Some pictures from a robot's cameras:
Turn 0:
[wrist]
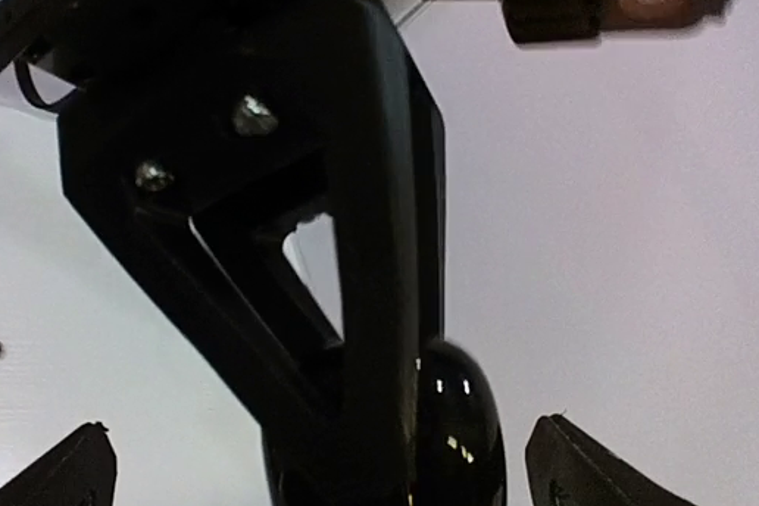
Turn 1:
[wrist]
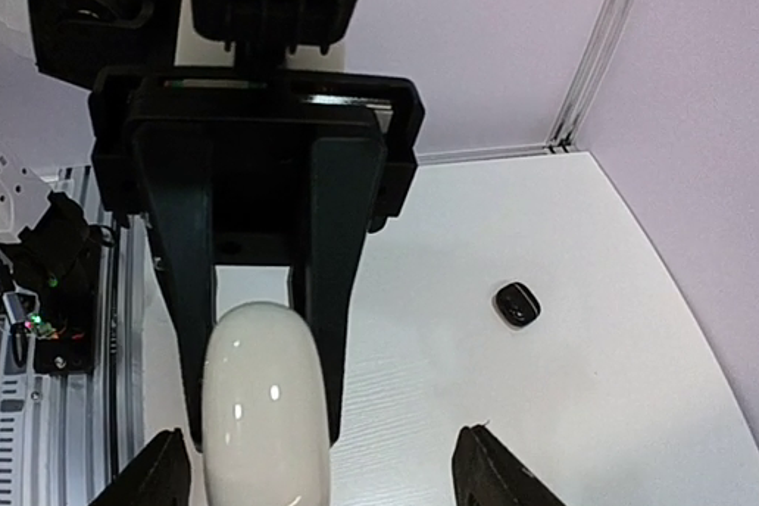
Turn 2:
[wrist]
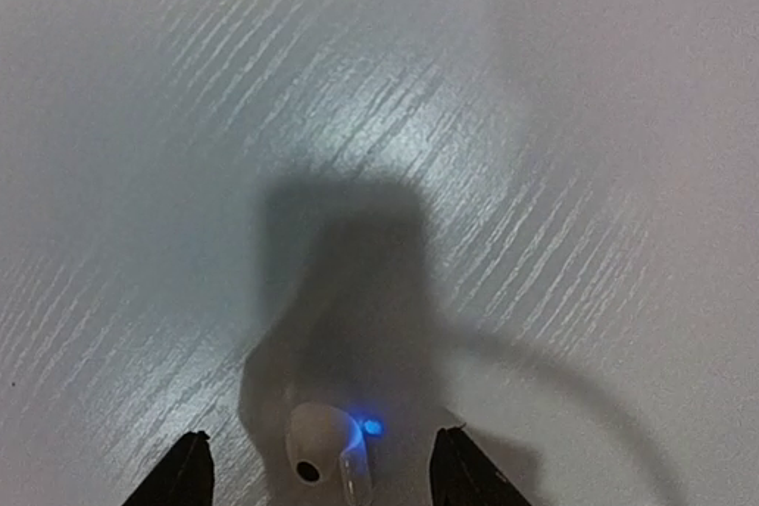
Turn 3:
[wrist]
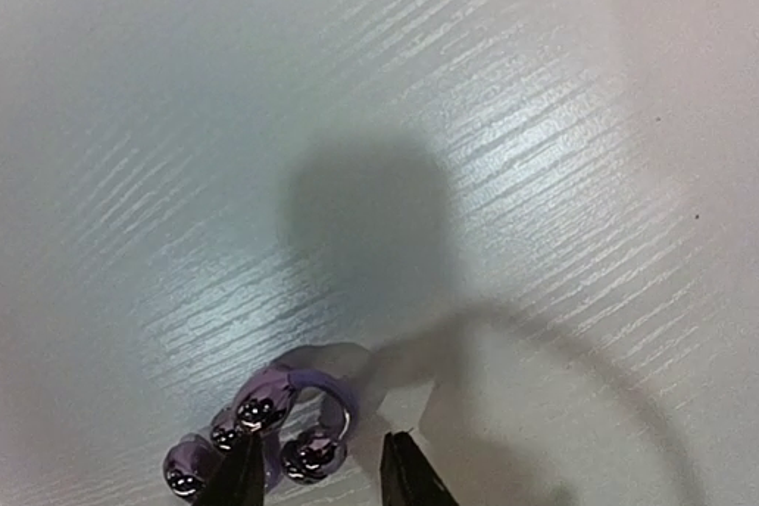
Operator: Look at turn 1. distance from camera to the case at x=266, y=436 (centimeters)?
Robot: approx. 7.8 cm
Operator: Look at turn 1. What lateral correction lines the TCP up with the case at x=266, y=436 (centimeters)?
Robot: left by 1.0 cm
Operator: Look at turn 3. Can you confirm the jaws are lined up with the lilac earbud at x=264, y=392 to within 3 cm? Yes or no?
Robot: yes
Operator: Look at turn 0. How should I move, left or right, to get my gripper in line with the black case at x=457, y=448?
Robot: right
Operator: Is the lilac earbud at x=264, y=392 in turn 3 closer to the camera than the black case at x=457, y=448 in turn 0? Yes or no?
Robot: no
